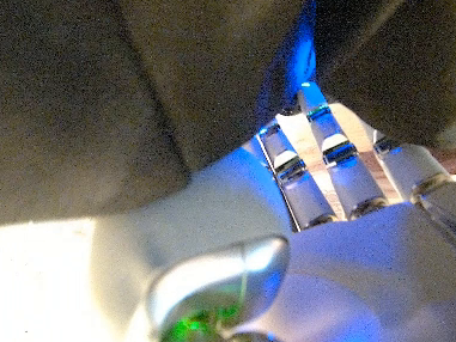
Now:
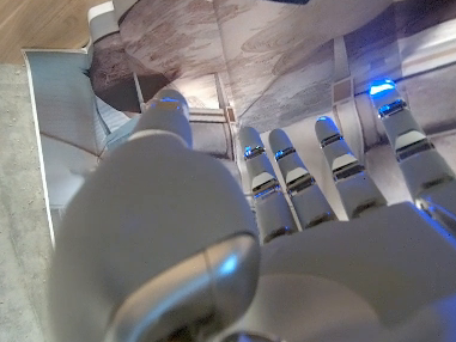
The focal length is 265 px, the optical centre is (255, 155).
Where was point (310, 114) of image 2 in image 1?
hidden
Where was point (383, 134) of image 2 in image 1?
hidden
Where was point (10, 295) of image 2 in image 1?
out of view
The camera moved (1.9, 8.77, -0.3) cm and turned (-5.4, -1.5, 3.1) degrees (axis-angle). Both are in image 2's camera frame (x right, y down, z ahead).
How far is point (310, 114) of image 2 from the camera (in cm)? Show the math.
In image 1: hidden, so can't triangulate
Estimated depth ≈ 33.2 cm
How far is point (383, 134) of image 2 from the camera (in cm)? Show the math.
In image 1: hidden, so can't triangulate
Estimated depth ≈ 26.4 cm
